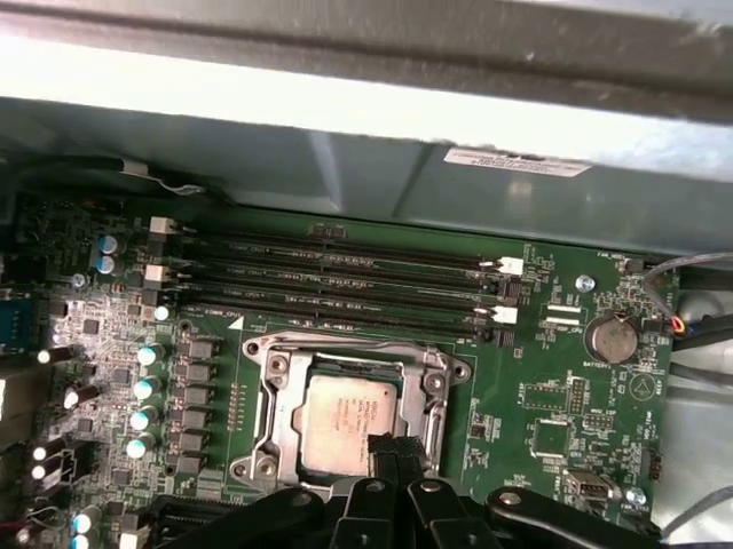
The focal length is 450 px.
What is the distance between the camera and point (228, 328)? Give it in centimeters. 21 centimeters.
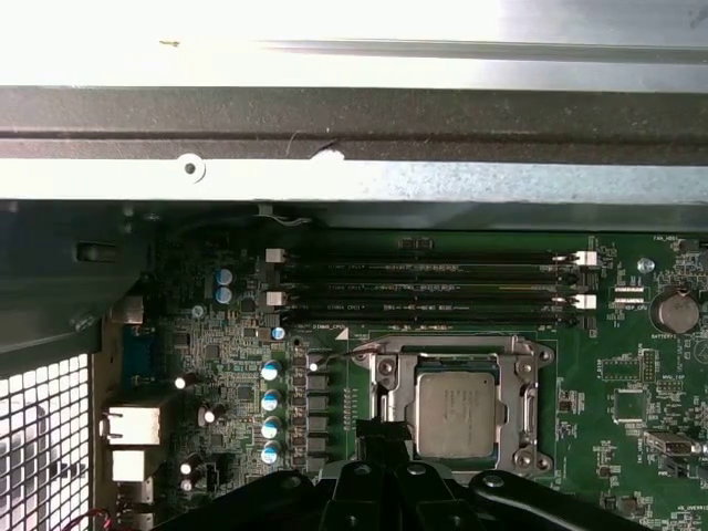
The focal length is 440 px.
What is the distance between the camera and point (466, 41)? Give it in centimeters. 24 centimeters.
